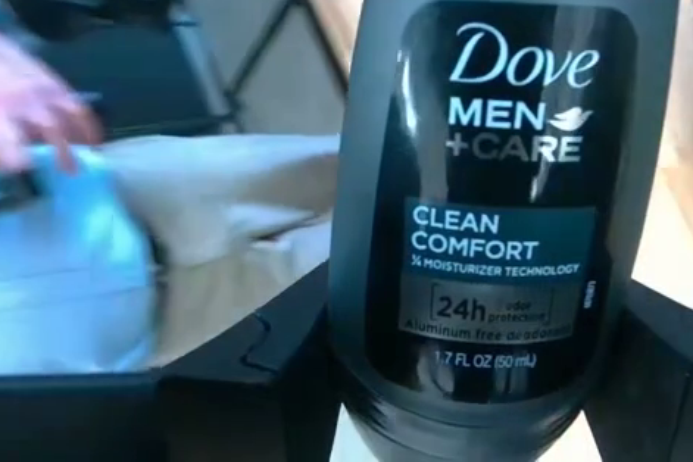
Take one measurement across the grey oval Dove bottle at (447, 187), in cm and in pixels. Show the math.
True size ~ 4.5 cm
Opposite edges: (339, 176), (645, 209)
Size in pixels = sqrt((645 - 339)**2 + (209 - 176)**2) = 308 px
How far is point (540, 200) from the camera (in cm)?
6.2
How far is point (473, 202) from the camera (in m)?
0.062
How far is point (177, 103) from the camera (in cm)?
220.3
